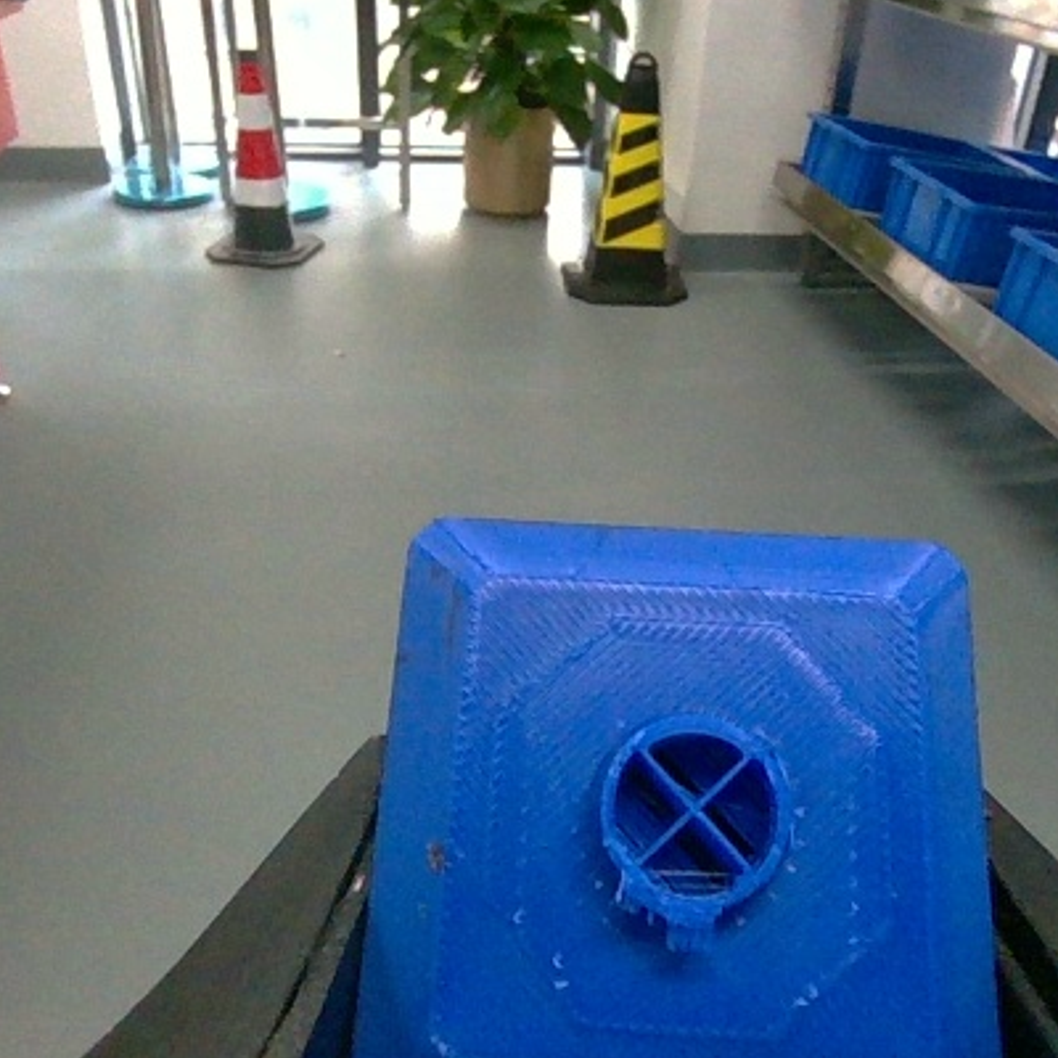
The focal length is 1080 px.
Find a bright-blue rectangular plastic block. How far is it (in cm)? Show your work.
Location: (681, 868)
Edges: (379, 818), (982, 818)
Apparent span = 982 - 379 = 603 px
Actual span ≈ 3.8 cm
Distance = focal length * actual span / apparent span = 1080 * 3.8 / 603 = 6.8 cm
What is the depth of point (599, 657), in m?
0.072
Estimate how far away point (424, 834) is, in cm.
6.4
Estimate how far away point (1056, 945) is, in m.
0.069
